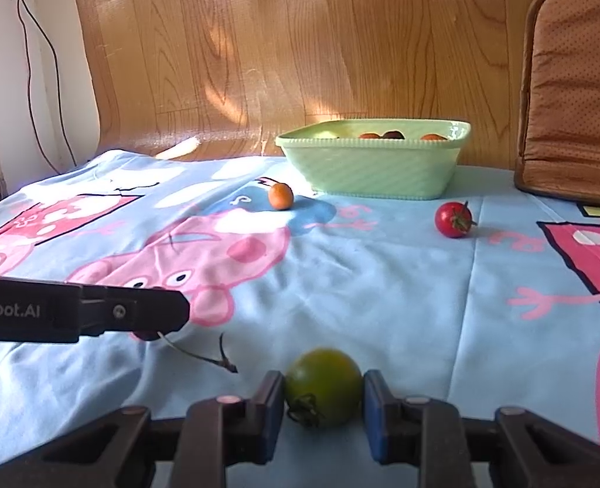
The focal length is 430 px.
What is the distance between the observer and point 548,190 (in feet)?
1.13

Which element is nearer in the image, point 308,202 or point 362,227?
point 362,227

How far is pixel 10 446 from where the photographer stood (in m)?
0.15

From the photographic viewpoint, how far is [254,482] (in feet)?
0.44

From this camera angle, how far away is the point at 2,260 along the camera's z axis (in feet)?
1.17

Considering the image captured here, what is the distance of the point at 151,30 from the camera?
0.61m

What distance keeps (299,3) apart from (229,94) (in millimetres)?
176

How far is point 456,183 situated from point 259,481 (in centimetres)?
35.1

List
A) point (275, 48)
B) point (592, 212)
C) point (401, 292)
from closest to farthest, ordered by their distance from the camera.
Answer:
point (401, 292), point (592, 212), point (275, 48)

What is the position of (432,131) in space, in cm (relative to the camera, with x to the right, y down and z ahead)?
(15.1, -13.2, 47.9)

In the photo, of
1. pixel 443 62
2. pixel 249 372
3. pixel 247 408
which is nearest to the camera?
pixel 247 408

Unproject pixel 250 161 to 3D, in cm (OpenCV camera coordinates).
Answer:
(-6.3, -10.6, 55.2)

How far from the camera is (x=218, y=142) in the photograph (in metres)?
0.63

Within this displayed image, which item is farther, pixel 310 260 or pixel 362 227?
pixel 362 227

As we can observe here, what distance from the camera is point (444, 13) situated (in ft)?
1.44

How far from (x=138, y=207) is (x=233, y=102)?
25.9 cm

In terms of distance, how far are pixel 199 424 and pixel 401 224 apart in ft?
0.85

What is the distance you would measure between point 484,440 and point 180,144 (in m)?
0.66

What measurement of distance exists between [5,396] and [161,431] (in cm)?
16.6

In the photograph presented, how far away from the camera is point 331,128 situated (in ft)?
1.68

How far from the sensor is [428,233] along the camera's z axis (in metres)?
0.29

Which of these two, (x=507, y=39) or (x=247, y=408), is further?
(x=507, y=39)

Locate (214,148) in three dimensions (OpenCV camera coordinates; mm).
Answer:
(-127, -143, 630)
